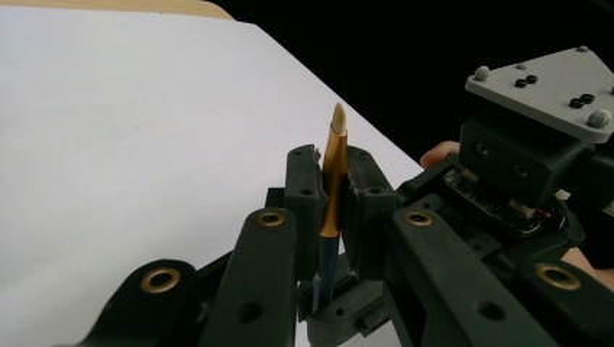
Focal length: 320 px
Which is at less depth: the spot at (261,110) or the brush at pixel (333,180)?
The brush at pixel (333,180).
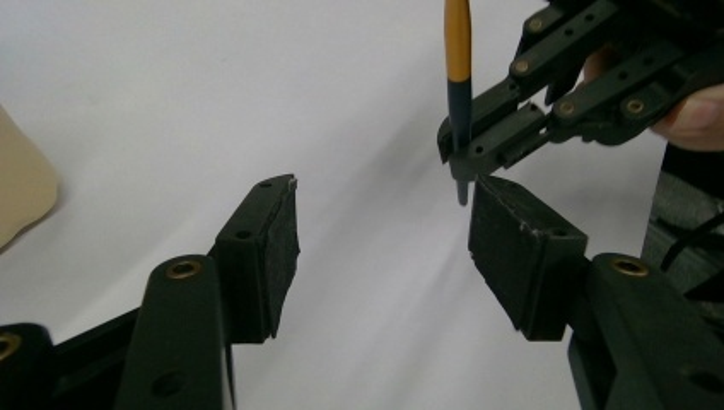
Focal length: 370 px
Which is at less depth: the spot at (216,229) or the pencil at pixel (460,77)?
The pencil at pixel (460,77).
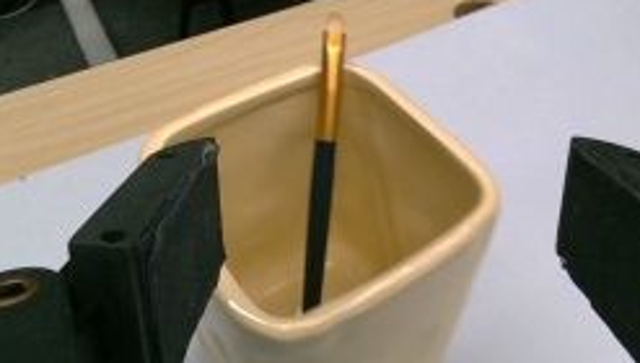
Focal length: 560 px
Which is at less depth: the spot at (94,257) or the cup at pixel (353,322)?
The spot at (94,257).
